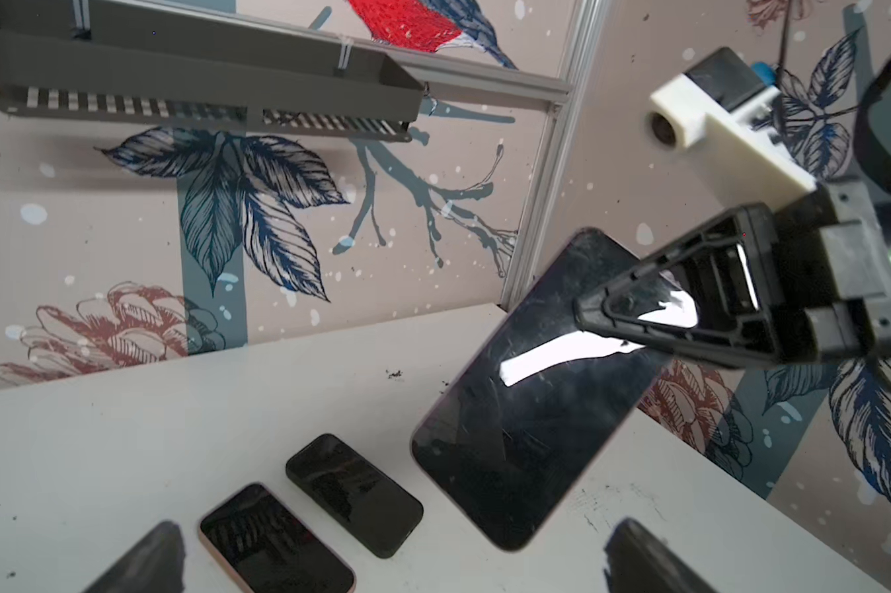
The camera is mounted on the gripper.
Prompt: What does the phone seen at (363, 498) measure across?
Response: That'd be about 3 inches.

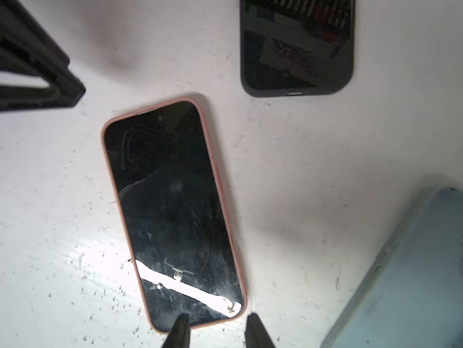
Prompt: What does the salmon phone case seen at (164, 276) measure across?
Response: That'd be about 3 inches.

